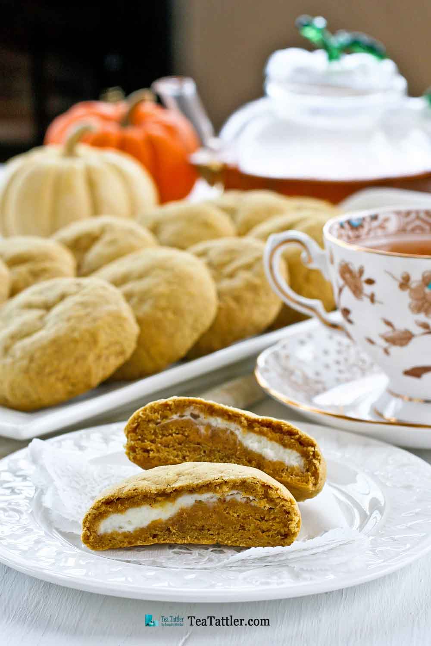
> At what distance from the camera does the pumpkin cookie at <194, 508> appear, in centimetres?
approx. 39.0 cm
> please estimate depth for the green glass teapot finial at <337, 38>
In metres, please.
approx. 0.799 m
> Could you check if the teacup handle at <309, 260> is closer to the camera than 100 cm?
yes
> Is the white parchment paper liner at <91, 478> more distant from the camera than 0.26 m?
yes
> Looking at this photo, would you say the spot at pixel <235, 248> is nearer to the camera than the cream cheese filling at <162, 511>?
no
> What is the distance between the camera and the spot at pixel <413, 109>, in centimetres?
approx. 80.6 cm
